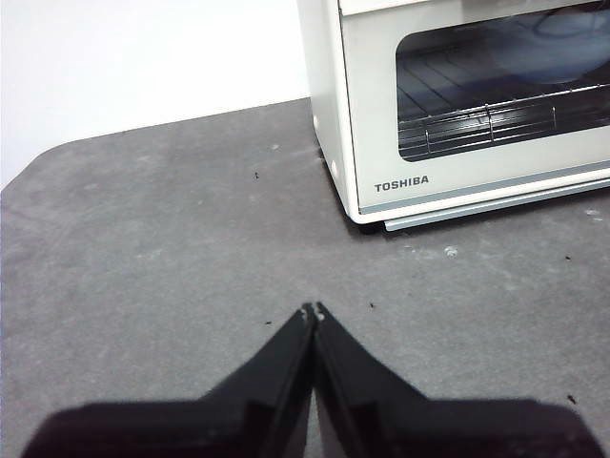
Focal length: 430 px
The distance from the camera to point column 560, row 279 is 12 in.
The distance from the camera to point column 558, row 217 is 14 in.
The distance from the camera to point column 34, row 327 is 13 in.
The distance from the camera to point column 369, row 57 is 11 in.
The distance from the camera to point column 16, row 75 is 25 in.
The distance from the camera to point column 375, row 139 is 12 in.
